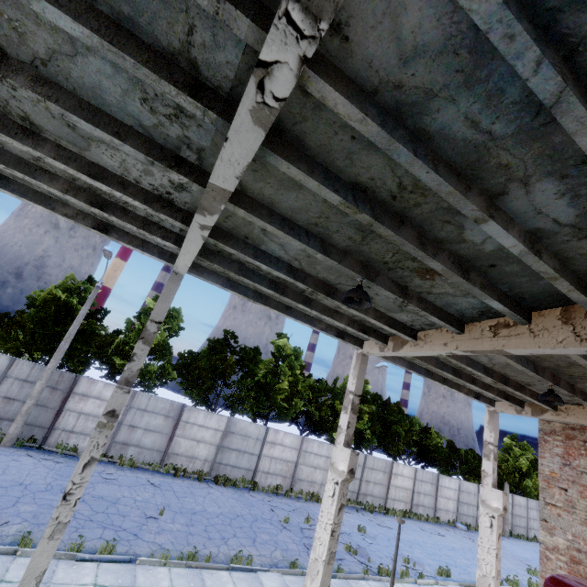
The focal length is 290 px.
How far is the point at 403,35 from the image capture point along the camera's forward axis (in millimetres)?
2426

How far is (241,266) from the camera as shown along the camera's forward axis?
6766 millimetres

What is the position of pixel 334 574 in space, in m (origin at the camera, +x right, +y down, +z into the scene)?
(1.58, 10.89, 11.37)

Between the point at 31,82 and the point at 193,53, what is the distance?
87.9 inches

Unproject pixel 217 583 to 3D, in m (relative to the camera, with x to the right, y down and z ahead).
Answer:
(-2.31, 8.88, 8.98)

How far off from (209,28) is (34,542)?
12821 millimetres

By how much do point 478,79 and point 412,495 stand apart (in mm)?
31222

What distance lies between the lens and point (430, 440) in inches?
1267

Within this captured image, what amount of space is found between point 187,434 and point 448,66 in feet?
67.5

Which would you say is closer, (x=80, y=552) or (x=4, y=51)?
(x=4, y=51)

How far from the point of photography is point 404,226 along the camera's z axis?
428 centimetres

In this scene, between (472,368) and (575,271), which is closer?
(575,271)

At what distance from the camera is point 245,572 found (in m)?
9.96

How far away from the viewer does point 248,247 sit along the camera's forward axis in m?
5.84

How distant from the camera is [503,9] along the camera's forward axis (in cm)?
195

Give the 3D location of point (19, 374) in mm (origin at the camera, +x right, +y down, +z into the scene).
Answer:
(-14174, 4202, 15195)

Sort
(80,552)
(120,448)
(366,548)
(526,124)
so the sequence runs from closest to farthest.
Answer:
(526,124) < (80,552) < (366,548) < (120,448)

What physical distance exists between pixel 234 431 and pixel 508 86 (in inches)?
834

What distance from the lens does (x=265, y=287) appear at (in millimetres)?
6945

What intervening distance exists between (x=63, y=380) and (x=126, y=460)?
555 centimetres

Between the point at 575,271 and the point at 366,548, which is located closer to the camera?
the point at 575,271

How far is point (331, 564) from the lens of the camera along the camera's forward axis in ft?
23.8

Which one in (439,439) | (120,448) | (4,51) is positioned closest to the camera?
(4,51)
